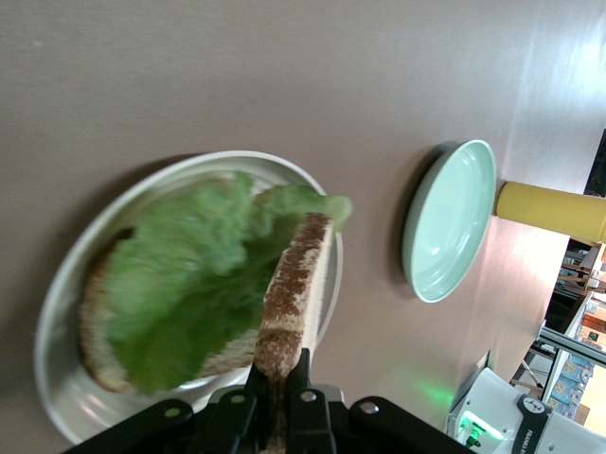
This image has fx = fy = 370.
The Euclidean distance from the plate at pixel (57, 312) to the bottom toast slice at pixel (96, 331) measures 2.3 cm.
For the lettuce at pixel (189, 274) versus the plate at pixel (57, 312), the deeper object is the lettuce.
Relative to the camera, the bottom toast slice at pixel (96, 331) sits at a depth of 18.0 cm.
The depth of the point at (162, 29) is 17.9 cm.
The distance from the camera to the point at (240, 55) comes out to 21.1 cm.
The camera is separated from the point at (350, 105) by 28.6 cm.
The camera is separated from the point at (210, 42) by 19.7 cm.
